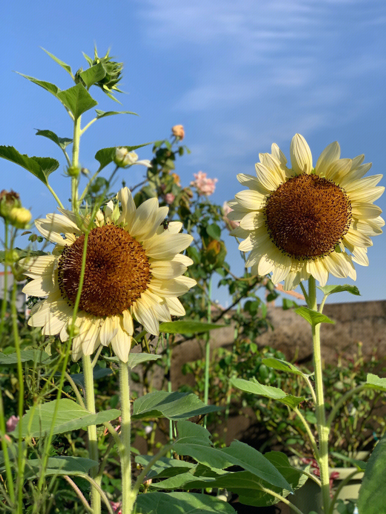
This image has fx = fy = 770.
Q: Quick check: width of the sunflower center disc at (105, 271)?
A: 84 mm
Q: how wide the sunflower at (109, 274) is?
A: 163 mm
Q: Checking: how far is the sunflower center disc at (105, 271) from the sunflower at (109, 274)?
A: 5 mm
